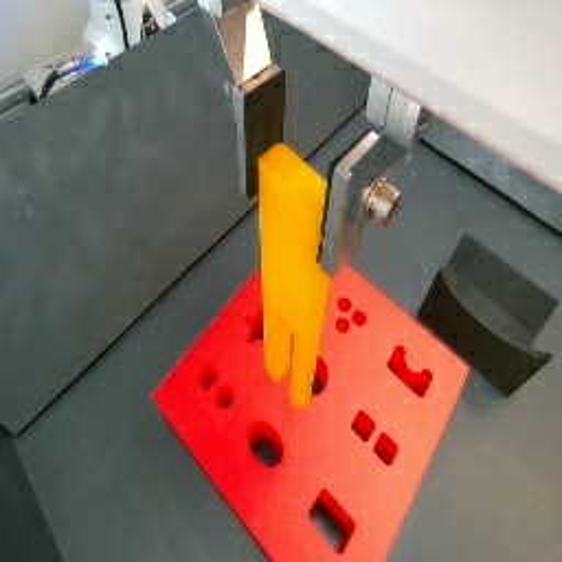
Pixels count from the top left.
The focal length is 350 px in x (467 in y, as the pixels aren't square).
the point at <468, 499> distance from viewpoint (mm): 346
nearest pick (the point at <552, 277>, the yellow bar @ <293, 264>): yellow bar @ <293, 264>
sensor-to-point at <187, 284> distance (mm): 461
